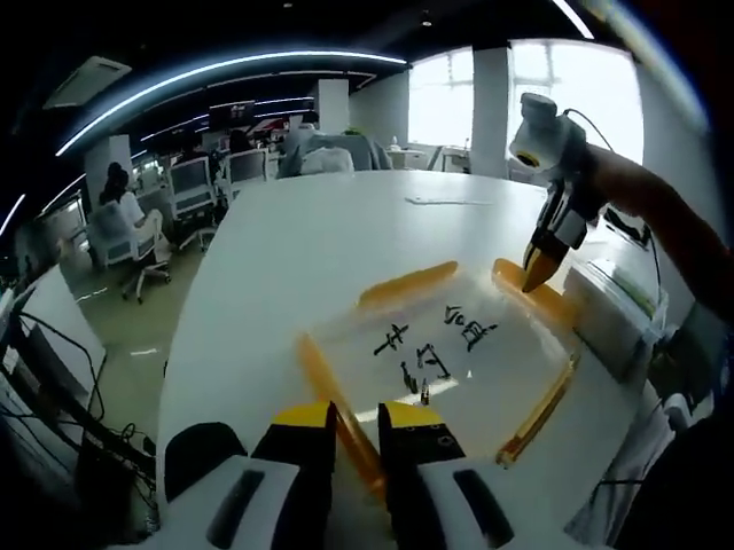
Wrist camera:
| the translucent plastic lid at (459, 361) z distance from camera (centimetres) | 16.4 |
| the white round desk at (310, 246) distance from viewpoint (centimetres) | 35.3 |
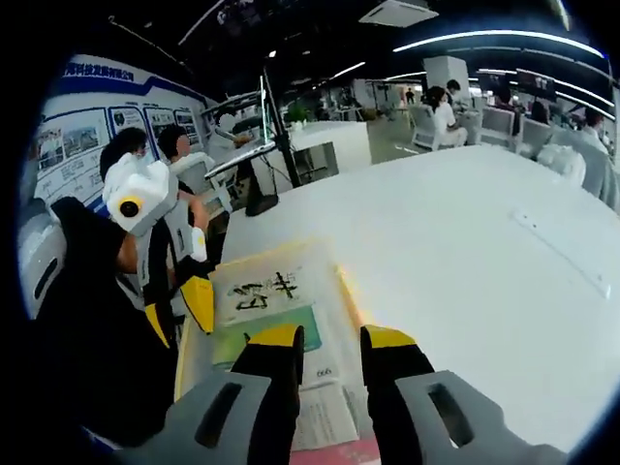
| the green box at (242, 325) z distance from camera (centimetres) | 15.4 |
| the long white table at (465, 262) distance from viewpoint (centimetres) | 26.0 |
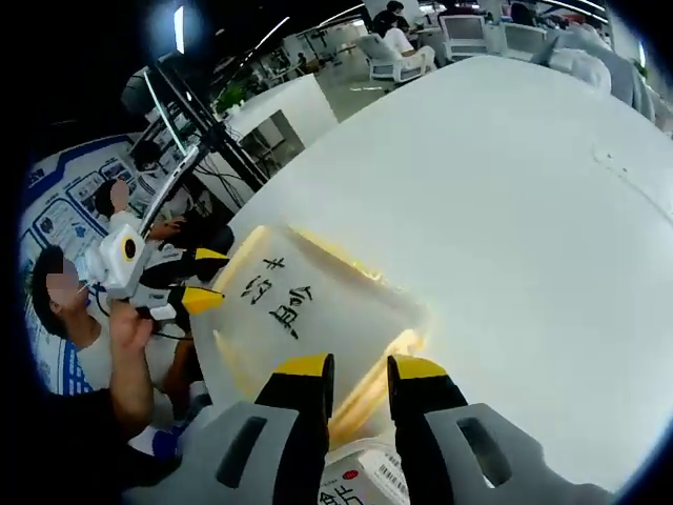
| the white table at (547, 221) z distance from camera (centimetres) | 15.6 |
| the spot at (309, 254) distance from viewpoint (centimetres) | 24.2 |
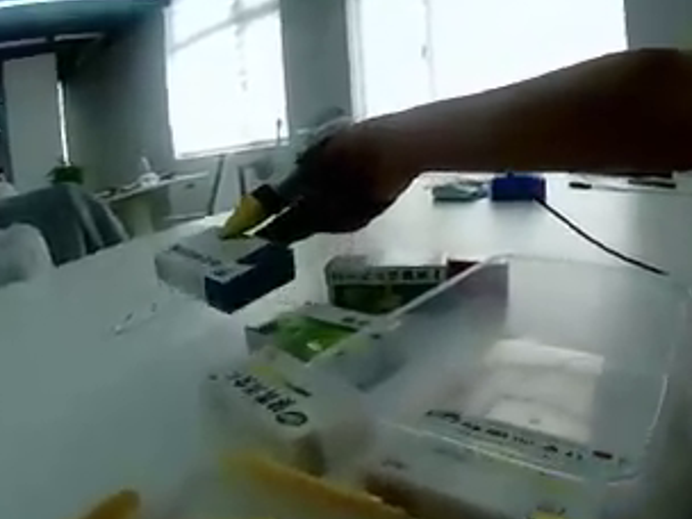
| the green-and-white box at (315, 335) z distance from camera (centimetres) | 38.0 |
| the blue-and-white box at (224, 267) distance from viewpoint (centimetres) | 41.7 |
